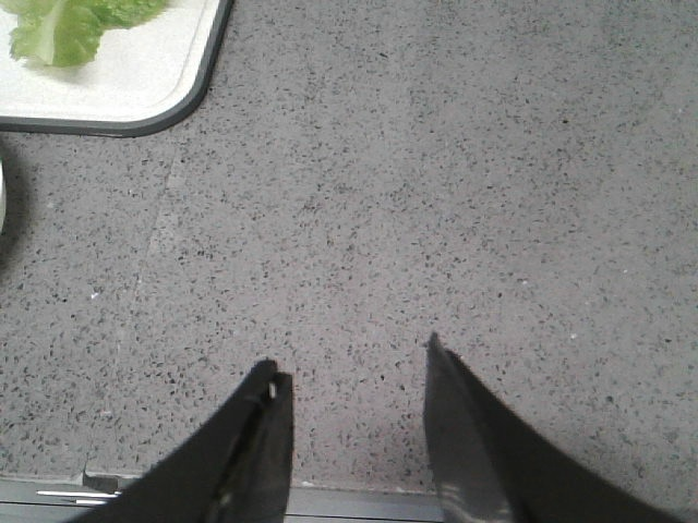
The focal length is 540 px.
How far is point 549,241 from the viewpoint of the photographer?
29.0 centimetres

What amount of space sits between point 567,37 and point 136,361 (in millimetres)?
343

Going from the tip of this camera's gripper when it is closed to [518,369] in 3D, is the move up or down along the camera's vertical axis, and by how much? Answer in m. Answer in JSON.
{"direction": "down", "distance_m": 0.025}

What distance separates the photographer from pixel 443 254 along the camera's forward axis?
0.939 feet

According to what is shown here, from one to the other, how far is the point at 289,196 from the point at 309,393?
0.114m

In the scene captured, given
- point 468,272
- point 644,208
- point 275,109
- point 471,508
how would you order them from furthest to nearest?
point 275,109
point 644,208
point 468,272
point 471,508

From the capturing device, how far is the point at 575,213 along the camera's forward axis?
0.981ft

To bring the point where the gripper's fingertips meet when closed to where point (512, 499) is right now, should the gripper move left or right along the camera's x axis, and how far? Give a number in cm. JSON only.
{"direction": "right", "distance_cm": 1.7}

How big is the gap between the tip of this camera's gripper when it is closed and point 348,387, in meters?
0.138

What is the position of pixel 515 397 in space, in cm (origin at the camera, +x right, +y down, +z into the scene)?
(7.8, 6.8, 24.7)

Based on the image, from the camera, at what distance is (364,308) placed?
0.887ft

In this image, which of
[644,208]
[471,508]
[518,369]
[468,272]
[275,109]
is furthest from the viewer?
[275,109]

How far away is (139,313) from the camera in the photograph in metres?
0.271

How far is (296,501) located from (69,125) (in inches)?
9.94

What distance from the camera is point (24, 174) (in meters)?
0.317

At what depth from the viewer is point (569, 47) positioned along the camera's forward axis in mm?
369

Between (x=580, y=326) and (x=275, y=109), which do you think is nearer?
(x=580, y=326)

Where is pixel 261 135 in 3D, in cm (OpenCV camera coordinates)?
(-5.2, -7.0, 33.1)

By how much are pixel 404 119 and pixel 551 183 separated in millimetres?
96

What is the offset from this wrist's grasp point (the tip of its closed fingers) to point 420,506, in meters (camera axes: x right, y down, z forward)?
(0.029, 0.077, 0.112)

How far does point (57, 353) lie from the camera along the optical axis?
0.261 metres

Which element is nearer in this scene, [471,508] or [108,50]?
[471,508]

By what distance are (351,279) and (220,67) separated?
184 mm

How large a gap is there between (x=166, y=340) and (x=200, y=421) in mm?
44

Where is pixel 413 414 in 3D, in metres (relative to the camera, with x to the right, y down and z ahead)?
(0.031, 0.075, 0.244)

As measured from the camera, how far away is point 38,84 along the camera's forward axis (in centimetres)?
34.6

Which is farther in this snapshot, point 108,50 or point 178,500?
point 108,50
